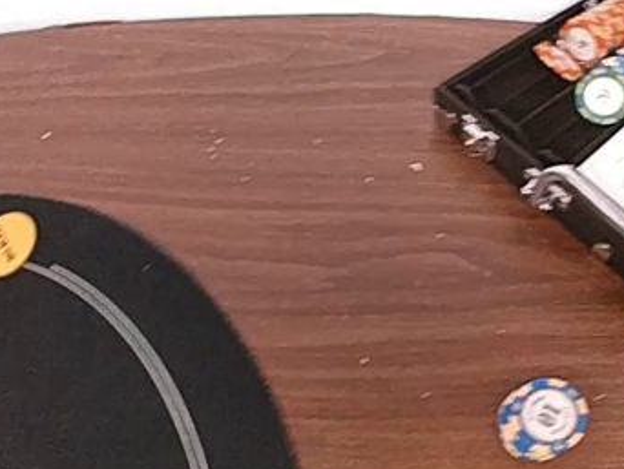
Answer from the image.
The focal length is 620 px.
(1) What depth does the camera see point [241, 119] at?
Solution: 43 cm
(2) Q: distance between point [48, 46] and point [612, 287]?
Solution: 50 cm
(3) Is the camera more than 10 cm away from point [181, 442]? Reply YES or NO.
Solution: YES
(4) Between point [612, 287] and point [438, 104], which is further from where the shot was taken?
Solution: point [438, 104]
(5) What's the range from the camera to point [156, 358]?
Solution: 34 cm
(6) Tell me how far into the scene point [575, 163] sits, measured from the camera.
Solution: 36 cm
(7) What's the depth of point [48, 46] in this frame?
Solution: 51 cm
